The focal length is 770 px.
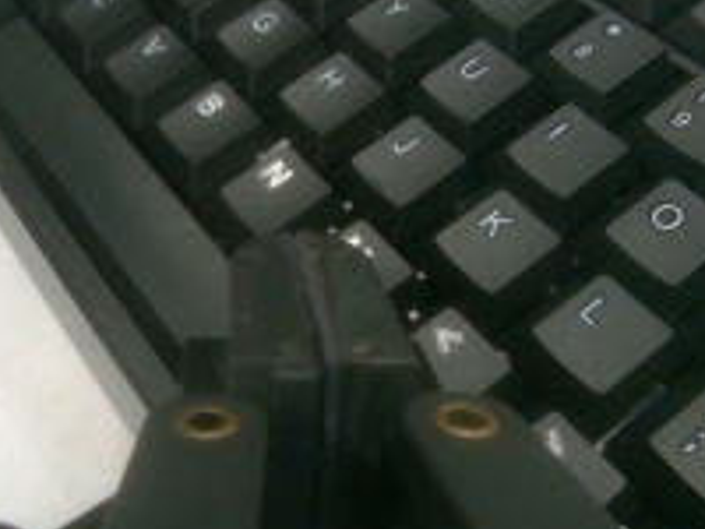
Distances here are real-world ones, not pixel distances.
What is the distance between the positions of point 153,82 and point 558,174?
0.069 metres

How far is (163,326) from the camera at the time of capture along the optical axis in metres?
0.111

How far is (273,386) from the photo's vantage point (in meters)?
0.073

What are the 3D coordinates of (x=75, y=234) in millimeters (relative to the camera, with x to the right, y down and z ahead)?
(-46, -5, 123)

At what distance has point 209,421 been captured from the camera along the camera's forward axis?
0.069 meters

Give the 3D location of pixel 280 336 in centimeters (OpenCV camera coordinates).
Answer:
(-0.8, 0.7, 7.8)

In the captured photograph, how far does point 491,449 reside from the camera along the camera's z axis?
0.067 metres

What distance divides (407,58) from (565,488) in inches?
3.46

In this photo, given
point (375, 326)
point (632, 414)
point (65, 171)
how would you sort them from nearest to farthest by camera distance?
point (375, 326)
point (632, 414)
point (65, 171)

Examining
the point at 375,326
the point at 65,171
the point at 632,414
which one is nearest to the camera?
the point at 375,326

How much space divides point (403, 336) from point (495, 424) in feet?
0.045

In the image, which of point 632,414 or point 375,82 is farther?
point 375,82

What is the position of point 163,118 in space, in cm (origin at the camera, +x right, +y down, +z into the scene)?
(-3.2, -2.5, 12.8)

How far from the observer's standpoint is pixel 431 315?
11.3 centimetres

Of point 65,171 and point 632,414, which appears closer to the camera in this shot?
point 632,414

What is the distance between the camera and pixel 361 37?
0.442 feet

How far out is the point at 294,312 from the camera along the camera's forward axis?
0.082m

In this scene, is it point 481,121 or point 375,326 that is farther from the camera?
point 481,121

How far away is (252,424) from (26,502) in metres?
0.070

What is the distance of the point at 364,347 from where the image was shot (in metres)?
0.077

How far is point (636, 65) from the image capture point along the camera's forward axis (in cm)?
12.9

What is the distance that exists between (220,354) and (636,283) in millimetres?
63
